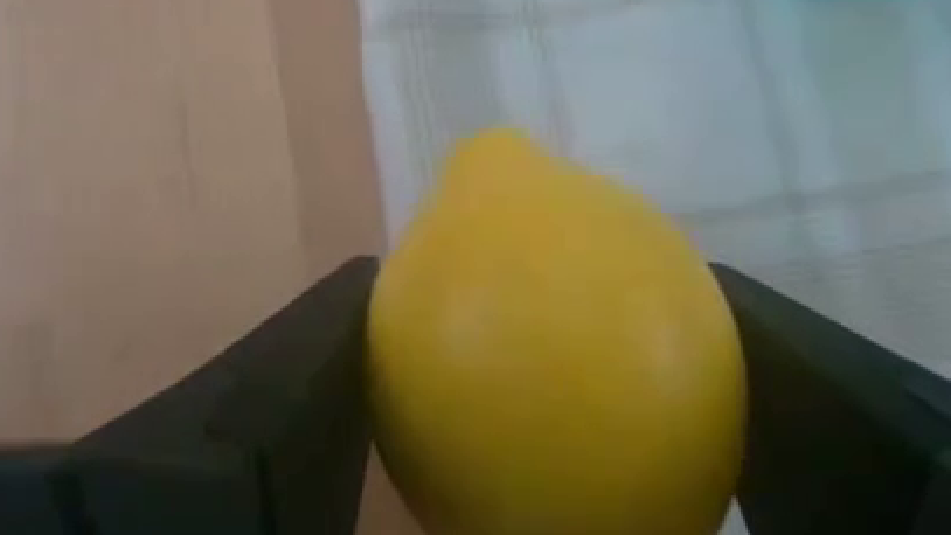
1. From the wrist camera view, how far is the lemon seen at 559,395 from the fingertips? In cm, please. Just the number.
3.6
